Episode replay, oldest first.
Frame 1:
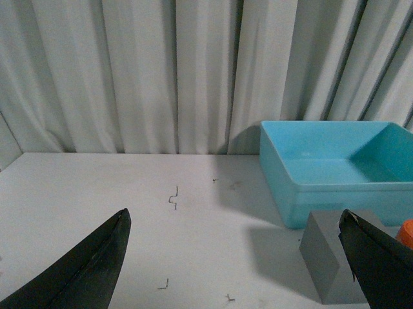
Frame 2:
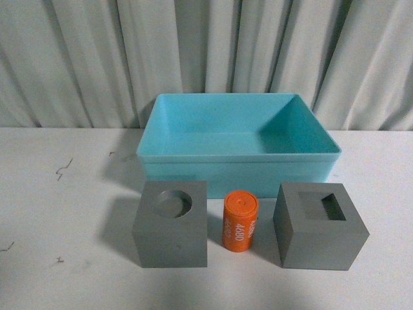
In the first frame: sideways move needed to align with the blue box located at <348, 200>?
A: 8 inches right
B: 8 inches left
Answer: A
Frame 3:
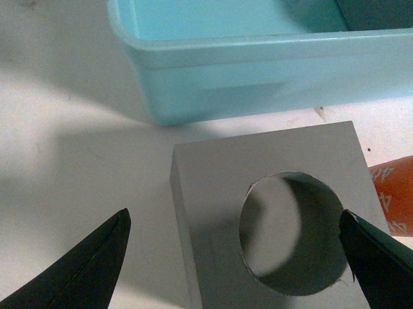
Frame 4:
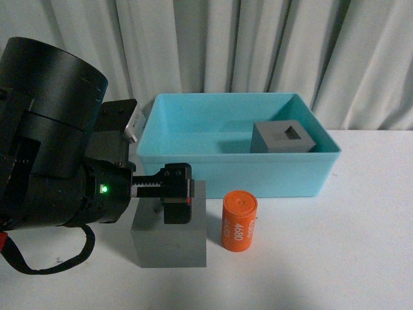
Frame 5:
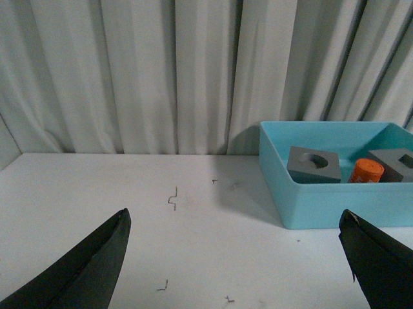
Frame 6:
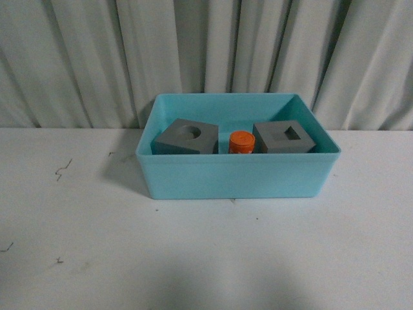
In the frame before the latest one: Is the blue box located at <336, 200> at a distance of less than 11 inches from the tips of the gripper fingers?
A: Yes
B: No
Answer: B
